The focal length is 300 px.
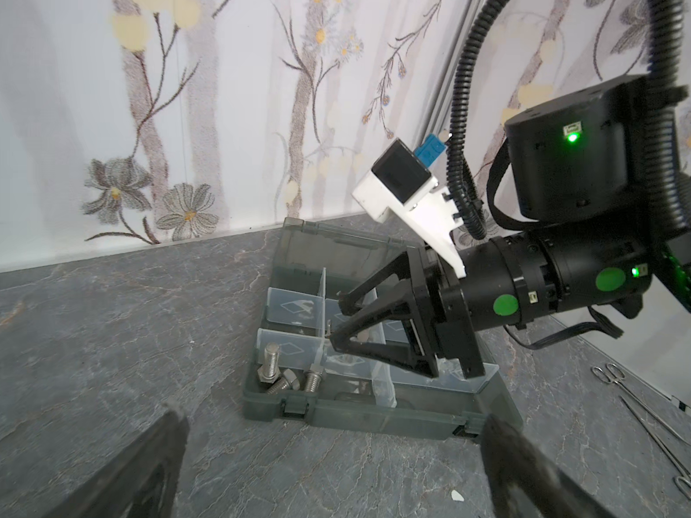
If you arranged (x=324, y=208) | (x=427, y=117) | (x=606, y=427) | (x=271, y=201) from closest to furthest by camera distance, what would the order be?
1. (x=606, y=427)
2. (x=271, y=201)
3. (x=324, y=208)
4. (x=427, y=117)

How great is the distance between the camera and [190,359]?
1.057 feet

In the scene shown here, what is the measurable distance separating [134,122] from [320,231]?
1.110 feet

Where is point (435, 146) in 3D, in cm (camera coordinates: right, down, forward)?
(5.6, -6.6, 18.9)

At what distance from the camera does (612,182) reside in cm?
16.2

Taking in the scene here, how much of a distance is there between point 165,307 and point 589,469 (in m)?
0.534

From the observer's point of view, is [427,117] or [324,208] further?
[427,117]

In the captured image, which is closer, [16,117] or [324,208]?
[16,117]

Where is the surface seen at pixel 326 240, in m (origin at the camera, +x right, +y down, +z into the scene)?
(-0.038, -0.034, 0.579)

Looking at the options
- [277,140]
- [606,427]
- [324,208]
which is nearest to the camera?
[606,427]

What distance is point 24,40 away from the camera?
296mm

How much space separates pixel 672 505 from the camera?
1.143ft

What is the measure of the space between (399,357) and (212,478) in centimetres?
19.1

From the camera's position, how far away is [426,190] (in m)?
0.183

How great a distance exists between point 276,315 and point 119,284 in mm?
210

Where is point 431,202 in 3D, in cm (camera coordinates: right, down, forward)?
(5.6, -3.5, 19.8)

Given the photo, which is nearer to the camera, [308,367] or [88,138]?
[308,367]

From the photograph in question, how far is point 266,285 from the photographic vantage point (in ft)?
1.465

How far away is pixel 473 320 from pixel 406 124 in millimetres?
645

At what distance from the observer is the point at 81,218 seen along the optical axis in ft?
1.309

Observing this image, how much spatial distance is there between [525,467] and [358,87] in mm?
641

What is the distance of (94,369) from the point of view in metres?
0.287

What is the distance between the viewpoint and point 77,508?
5.8cm
